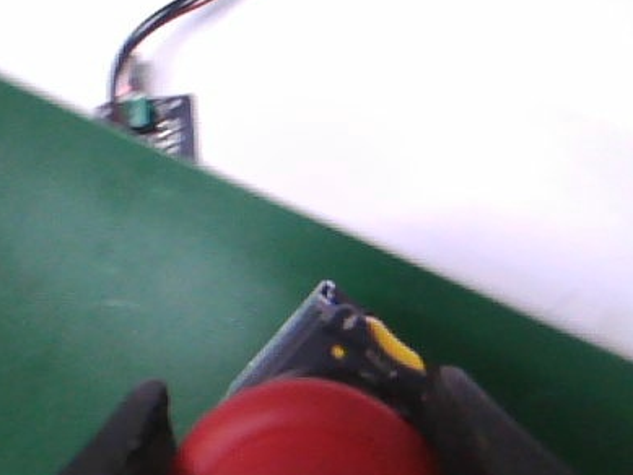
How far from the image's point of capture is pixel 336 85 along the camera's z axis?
0.933ft

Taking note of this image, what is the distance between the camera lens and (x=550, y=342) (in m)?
0.212

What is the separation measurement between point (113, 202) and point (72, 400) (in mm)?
55

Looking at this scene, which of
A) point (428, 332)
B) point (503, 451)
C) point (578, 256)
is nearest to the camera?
point (503, 451)

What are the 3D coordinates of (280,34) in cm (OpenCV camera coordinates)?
(-1.3, -7.3, 28.6)

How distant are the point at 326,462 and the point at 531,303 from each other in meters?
0.197

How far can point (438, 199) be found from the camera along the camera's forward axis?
281mm

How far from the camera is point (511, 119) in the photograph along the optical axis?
282 mm

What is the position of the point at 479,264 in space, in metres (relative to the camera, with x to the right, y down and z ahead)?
(0.056, 0.009, 0.280)

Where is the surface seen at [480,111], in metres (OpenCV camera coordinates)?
(0.058, -0.044, 0.282)

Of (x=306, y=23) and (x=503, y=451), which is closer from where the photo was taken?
(x=503, y=451)

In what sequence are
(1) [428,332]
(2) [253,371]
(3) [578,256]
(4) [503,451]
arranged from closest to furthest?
(4) [503,451] < (2) [253,371] < (1) [428,332] < (3) [578,256]

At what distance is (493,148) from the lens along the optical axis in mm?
282

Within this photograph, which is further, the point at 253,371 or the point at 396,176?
the point at 396,176

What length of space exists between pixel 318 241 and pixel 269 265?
1.5 cm

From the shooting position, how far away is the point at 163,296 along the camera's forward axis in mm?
218

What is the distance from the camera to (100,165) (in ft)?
0.717

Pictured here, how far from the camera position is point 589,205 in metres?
0.280

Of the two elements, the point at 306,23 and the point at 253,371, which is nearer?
the point at 253,371

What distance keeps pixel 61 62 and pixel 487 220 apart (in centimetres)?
16.3

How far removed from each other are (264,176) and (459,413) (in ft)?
0.635

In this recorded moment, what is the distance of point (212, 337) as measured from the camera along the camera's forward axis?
0.217 metres

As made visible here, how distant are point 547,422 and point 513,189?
0.311 feet
